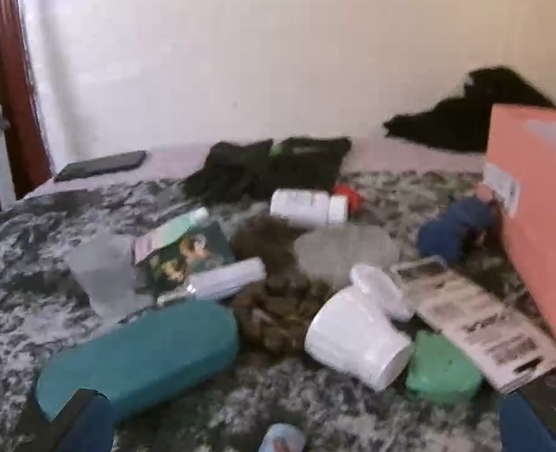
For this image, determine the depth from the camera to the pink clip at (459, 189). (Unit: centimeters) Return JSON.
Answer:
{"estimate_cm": null}
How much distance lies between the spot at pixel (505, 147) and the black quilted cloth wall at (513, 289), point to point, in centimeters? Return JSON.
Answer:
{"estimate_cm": null}
